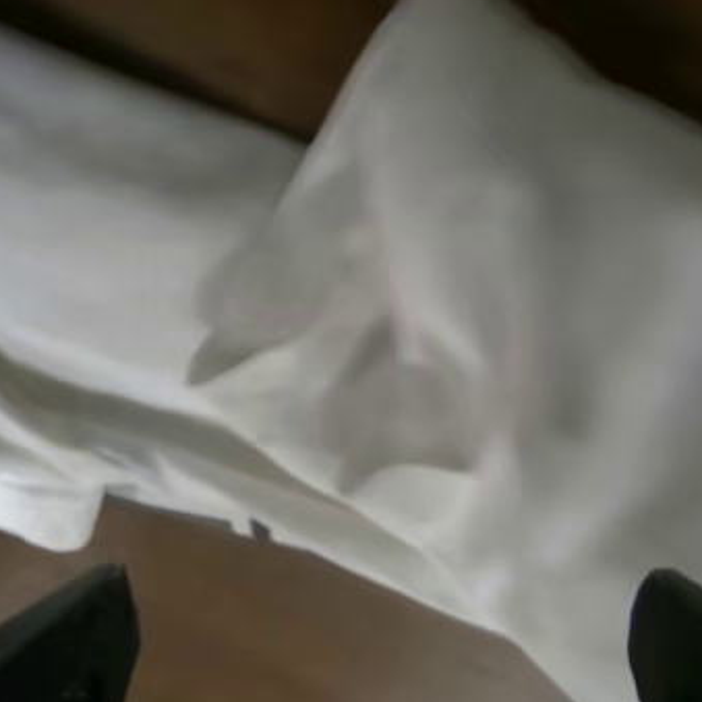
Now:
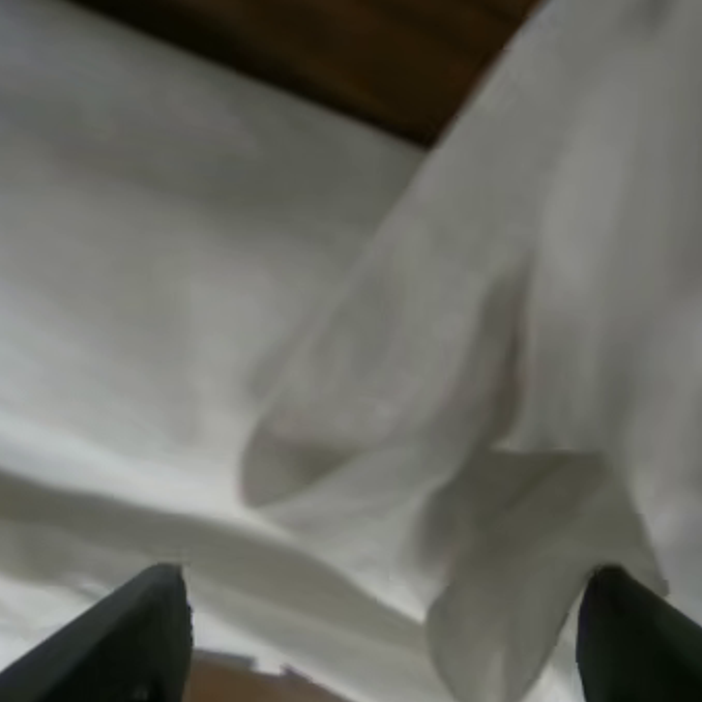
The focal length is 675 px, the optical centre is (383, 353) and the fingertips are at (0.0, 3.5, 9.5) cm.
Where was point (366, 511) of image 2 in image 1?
[267, 396]
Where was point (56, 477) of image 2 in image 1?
[87, 382]
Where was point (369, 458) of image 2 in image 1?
[268, 355]
